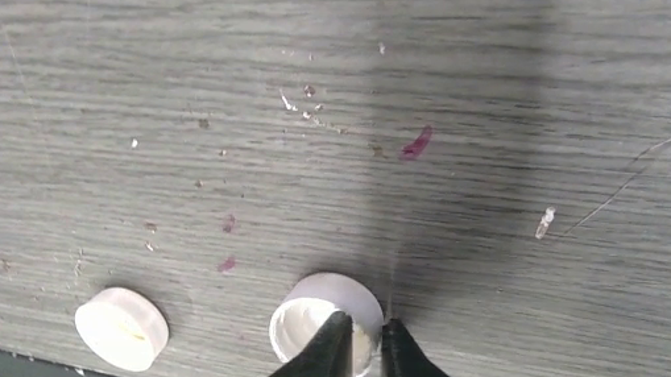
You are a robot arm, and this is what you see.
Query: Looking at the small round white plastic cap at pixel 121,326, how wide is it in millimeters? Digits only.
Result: 29
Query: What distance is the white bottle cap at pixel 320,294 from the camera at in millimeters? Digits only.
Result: 142
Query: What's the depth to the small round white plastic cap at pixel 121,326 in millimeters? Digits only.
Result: 177
